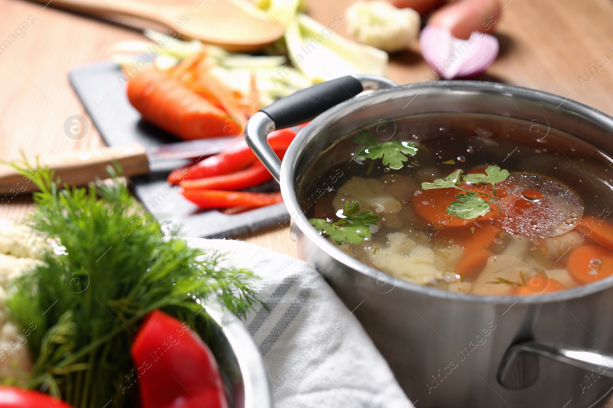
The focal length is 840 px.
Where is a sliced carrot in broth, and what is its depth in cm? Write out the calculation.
Position in the image: (440, 205)
Opposite edges: (413, 202), (496, 214)
Apparent span = sqrt((496 - 413)^2 + (214 - 202)^2) = 84 px
Real span: about 4.4 cm
Depth = focal length * real span / apparent span = 840 * 4.4 / 84 = 44.0 cm
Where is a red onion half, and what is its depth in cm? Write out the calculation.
Position in the image: (457, 52)
Opposite edges: (420, 47), (495, 57)
Apparent span = sqrt((495 - 420)^2 + (57 - 47)^2) = 76 px
Real span: about 5.9 cm
Depth = focal length * real span / apparent span = 840 * 5.9 / 76 = 65.2 cm
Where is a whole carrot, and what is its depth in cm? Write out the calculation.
Position in the image: (176, 106)
Opposite edges: (128, 82), (238, 134)
Apparent span = sqrt((238 - 128)^2 + (134 - 82)^2) = 122 px
Real span: about 8.7 cm
Depth = focal length * real span / apparent span = 840 * 8.7 / 122 = 59.9 cm
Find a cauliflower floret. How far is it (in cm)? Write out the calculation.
Position in the image: (407, 260)
Opposite edges: (369, 251), (442, 273)
Apparent span = sqrt((442 - 369)^2 + (273 - 251)^2) = 76 px
Real span: about 3.8 cm
Depth = focal length * real span / apparent span = 840 * 3.8 / 76 = 42.0 cm
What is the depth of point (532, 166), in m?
0.461
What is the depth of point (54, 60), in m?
0.712
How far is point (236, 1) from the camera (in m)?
0.785
